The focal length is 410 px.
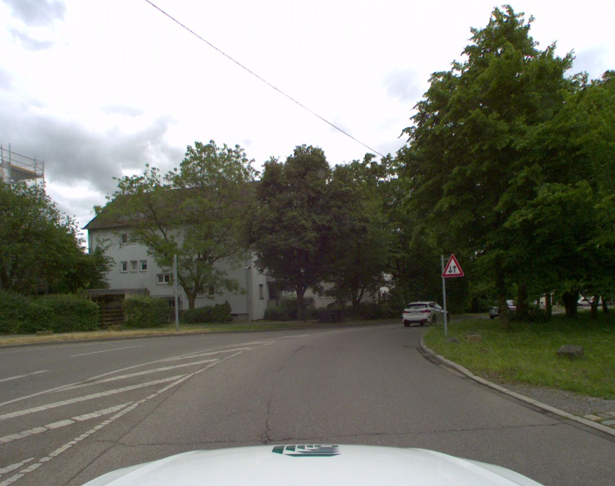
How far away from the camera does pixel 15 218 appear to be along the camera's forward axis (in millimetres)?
20676

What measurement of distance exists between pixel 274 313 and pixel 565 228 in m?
26.0

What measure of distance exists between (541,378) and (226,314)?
92.5 ft

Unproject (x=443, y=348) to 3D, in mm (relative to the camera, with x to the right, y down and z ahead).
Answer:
(3544, 2740, 10476)

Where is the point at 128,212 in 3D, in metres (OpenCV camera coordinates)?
(-12.80, -2.05, 29.25)

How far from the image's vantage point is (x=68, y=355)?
1033 cm

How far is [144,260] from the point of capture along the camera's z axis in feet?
132

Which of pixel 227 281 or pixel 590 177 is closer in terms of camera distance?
pixel 590 177

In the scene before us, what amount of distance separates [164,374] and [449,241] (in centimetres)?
1398

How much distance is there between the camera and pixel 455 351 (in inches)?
382

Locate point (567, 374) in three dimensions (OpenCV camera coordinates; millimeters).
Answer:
(4243, 2131, 6527)

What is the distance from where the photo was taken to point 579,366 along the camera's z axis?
7.22m

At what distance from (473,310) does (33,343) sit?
44533 millimetres

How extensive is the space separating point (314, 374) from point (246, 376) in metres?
1.35

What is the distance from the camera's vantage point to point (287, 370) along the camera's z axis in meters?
8.07

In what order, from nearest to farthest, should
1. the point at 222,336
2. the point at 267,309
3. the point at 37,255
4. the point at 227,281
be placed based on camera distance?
the point at 222,336 → the point at 37,255 → the point at 227,281 → the point at 267,309

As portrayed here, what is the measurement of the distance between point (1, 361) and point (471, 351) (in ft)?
36.6

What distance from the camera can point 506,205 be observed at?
1294 centimetres

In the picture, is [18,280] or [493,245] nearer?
[493,245]

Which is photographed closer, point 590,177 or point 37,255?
point 590,177

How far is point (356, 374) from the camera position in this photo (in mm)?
7755

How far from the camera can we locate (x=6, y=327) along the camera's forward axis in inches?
786

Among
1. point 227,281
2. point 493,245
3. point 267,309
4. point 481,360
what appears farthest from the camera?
point 267,309
